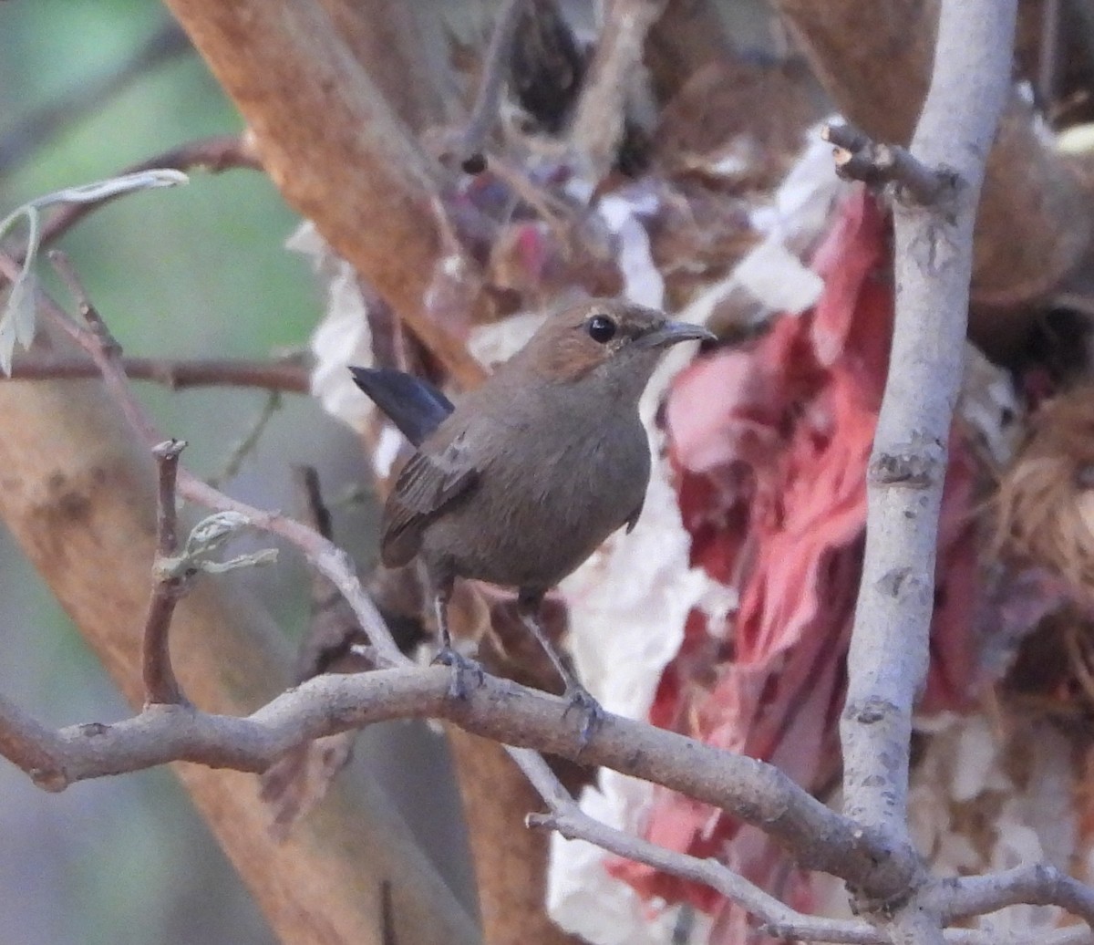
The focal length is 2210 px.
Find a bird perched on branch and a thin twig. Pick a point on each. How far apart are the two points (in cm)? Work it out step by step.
Bird perched on branch: pixel (527, 463), depth ≈ 52.7 cm
Thin twig: pixel (173, 371), depth ≈ 63.7 cm
Offset across the image ≈ 10.6 cm
Depth offset = 63.7 - 52.7 = 11.0 cm
Straight-line distance = √(offset across the image² + depth offset²) = √(10.6² + 11.0²) = 15.3 cm
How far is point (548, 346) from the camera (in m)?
0.555
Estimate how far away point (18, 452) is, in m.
0.616
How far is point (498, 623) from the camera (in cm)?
64.0
